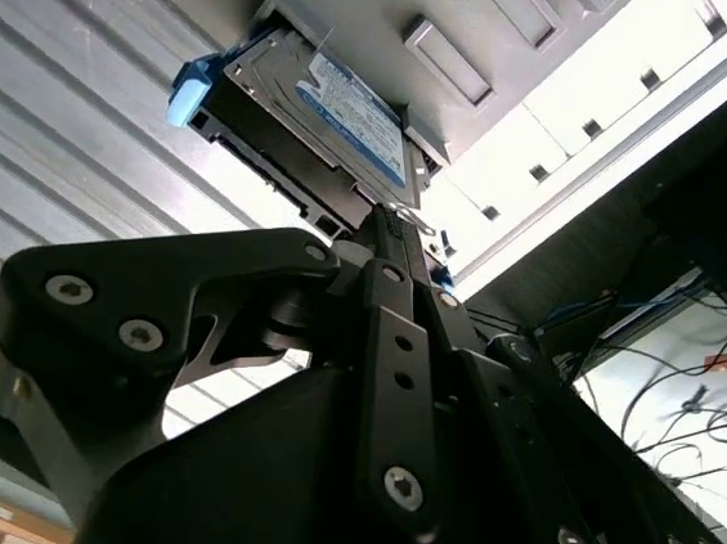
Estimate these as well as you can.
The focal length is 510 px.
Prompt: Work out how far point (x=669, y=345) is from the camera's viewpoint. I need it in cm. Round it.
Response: ~122 cm

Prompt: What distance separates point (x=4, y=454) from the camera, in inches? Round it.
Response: ~3 in

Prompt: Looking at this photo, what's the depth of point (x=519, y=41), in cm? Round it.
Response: ~28 cm

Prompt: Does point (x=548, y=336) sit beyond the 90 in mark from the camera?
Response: no

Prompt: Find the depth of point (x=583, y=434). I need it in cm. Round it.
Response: ~10 cm

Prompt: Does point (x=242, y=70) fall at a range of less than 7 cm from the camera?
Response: no

